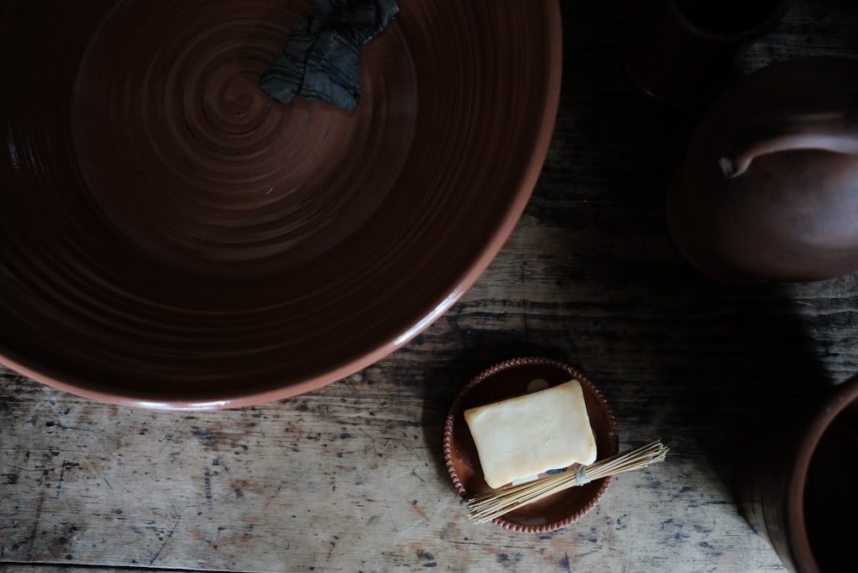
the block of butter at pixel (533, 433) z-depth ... 71.1 centimeters
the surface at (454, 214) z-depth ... 67.1 centimeters
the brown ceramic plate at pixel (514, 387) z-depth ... 73.7 centimeters
